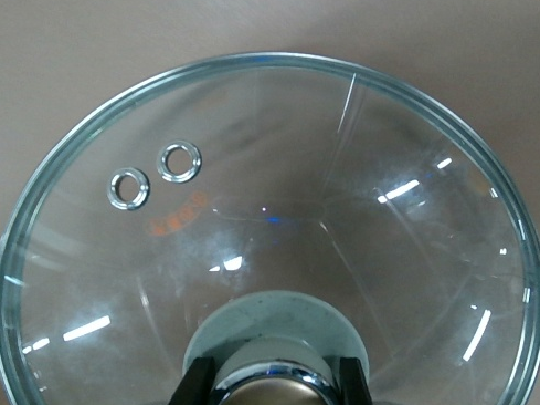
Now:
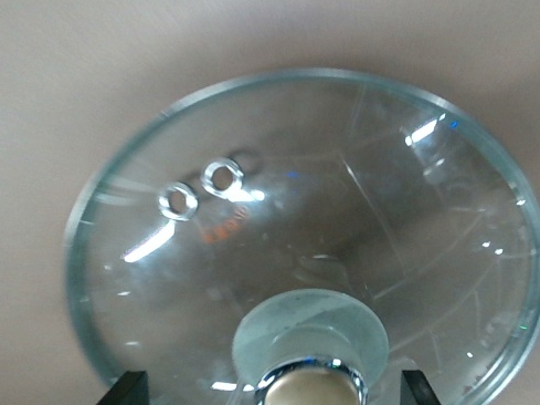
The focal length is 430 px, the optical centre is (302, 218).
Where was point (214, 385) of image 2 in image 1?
hidden
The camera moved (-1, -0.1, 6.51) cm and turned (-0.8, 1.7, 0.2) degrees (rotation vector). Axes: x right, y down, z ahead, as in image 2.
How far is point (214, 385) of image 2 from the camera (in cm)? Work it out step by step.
In image 1: hidden, so can't triangulate
Depth ~ 23.7 cm
